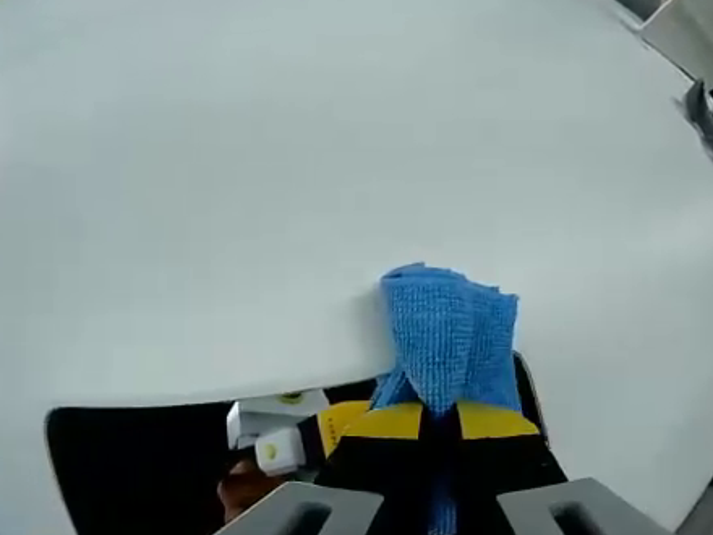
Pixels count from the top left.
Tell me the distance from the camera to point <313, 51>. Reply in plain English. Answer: The camera's distance to point <313, 51> comes out to 19.9 cm.
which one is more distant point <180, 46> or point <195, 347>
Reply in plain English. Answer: Comparing point <195, 347> and point <180, 46>, the more distant object is point <180, 46>.
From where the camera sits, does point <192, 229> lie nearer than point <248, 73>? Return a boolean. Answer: True
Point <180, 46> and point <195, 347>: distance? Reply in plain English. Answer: distance from point <180, 46> to point <195, 347> is roughly 20.1 cm
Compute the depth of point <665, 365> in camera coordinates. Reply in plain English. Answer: From the lens, point <665, 365> is about 17.2 cm away.
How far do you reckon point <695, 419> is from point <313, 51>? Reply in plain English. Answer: Point <313, 51> lies at a distance from point <695, 419> of about 42.4 cm.
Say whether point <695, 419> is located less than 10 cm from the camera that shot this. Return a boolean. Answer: False
